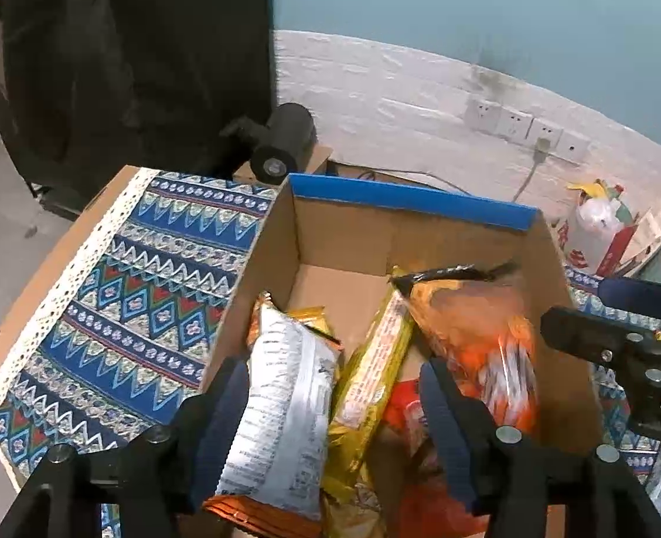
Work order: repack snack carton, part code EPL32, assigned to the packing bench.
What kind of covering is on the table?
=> The table has a blue patterned cloth with a pale lace-like edge.
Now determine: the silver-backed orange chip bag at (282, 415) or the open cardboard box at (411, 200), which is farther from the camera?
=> the open cardboard box
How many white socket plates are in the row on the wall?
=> Four
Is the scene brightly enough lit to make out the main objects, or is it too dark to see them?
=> Bright enough
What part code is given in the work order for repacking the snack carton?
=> EPL32
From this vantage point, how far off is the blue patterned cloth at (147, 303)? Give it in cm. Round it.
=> about 34 centimetres
